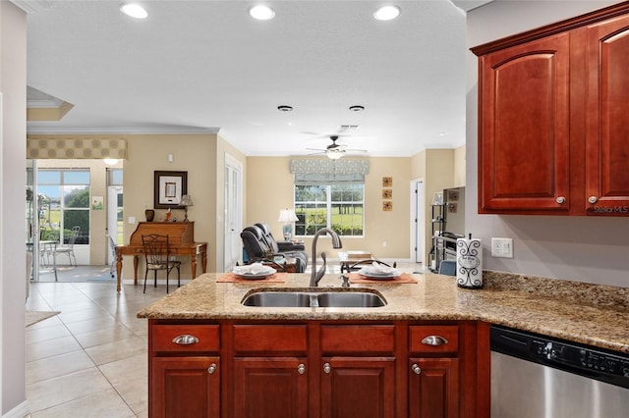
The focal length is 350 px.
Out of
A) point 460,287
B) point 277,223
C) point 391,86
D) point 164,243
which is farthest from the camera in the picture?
point 277,223

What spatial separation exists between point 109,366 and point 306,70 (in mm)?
3158

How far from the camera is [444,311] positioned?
1618 millimetres

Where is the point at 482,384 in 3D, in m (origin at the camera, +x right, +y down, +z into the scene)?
(0.74, 0.78, 1.57)

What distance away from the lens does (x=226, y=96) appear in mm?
4242

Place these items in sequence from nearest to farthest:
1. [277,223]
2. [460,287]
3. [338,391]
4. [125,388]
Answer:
1. [338,391]
2. [460,287]
3. [125,388]
4. [277,223]

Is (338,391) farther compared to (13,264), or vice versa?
(13,264)

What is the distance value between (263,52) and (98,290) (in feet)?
15.2

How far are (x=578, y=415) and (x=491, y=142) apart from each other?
1.22 m

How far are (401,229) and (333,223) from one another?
1.65m

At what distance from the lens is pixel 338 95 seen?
414cm

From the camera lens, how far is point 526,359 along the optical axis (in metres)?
1.44

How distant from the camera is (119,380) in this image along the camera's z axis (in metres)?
2.74

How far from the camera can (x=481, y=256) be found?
6.82 feet

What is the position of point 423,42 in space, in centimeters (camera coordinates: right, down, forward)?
(88, -135, 287)

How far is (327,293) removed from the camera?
2078 mm

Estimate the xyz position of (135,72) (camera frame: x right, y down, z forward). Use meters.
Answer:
(-1.79, -1.37, 3.52)

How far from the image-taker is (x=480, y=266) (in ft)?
6.84

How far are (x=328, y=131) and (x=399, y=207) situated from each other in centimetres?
335

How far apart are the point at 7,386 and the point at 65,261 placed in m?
7.00

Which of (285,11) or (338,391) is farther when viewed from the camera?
(285,11)

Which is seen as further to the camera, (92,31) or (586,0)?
(92,31)

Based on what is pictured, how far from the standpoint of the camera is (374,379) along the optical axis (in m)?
1.61
